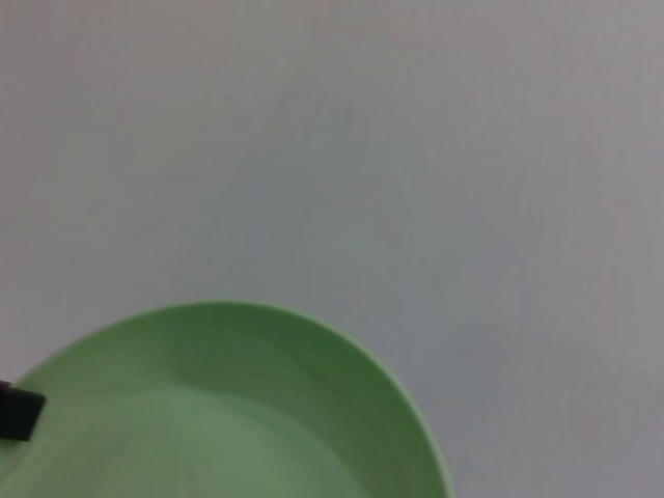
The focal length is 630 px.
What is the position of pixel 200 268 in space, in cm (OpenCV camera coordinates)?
(-12.9, 1.7, 58.8)

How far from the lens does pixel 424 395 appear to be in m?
0.539

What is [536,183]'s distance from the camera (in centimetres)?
56.9

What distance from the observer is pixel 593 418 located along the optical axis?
51.4 cm

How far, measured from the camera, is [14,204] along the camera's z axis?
0.616 m

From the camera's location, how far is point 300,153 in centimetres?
60.5

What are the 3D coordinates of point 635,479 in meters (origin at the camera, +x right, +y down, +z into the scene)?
(0.232, 0.180, 0.496)

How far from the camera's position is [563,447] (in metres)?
0.511

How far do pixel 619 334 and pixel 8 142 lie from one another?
0.600 metres

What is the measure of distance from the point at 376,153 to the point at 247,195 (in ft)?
0.424

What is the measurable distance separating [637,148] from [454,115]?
0.163m

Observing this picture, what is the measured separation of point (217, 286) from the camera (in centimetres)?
58.2

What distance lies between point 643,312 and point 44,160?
571mm

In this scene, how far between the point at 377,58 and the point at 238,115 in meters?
0.147

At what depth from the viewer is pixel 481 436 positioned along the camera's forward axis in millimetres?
523

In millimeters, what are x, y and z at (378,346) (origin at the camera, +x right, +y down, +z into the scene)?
(34, 84, 553)

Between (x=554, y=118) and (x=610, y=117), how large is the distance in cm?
4.9

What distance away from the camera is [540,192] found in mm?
567
